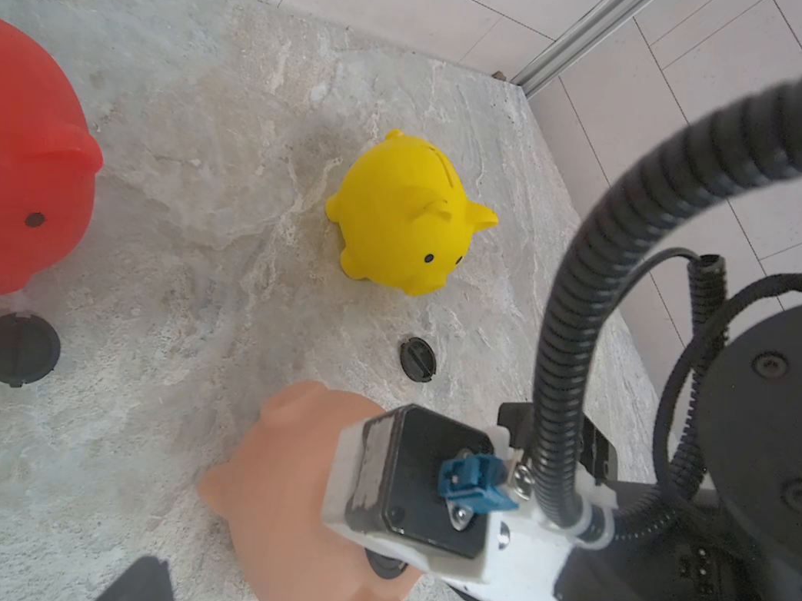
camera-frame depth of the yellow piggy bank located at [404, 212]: 37 centimetres.
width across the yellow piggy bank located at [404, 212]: 11 centimetres.
